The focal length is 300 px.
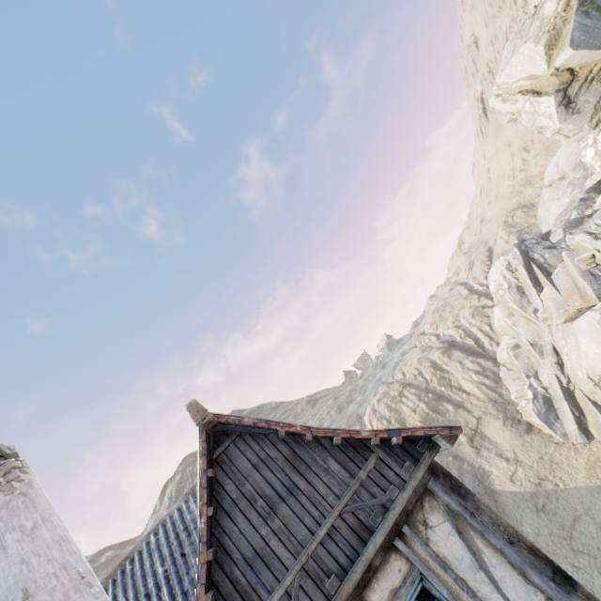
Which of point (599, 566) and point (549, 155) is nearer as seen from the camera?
point (599, 566)

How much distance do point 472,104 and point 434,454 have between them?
92939 mm

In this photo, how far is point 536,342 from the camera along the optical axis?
85.3 feet

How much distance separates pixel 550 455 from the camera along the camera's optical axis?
21.3m

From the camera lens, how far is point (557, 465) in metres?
20.5

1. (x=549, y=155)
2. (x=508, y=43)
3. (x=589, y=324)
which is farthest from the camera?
(x=549, y=155)

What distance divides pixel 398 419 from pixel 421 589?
38.0 metres

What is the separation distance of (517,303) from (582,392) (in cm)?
862

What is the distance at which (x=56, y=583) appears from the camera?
3.62m

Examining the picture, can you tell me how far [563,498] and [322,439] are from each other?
77.9 ft

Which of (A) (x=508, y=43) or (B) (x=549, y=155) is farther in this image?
(B) (x=549, y=155)

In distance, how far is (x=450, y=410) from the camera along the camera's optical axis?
3275cm

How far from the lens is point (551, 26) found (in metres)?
19.8

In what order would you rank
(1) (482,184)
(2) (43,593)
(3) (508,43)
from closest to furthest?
1. (2) (43,593)
2. (3) (508,43)
3. (1) (482,184)

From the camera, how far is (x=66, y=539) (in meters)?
4.06

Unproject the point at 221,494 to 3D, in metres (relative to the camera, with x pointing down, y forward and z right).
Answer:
(2.80, 4.33, -1.14)

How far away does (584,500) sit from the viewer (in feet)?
58.3

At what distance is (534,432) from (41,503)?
30150mm

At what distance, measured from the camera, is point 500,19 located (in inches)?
2206

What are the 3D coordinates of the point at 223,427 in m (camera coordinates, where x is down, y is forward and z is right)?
(2.03, 4.79, -1.23)

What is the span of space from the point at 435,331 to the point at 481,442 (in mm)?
24504

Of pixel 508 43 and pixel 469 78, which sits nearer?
pixel 508 43

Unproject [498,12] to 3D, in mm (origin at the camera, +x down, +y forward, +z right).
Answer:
(-54206, 56594, 37228)
